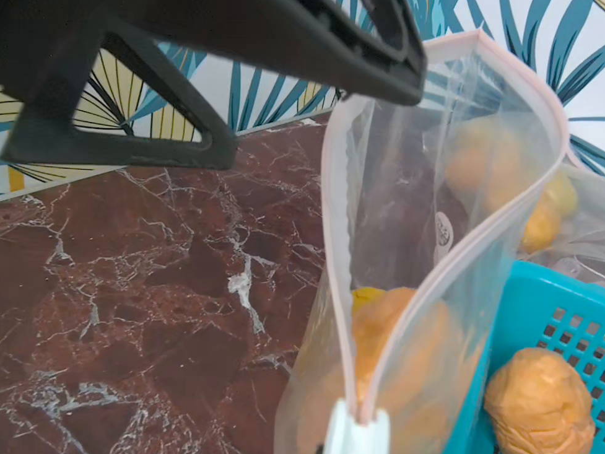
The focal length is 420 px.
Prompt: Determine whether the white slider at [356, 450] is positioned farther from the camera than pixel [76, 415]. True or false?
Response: false

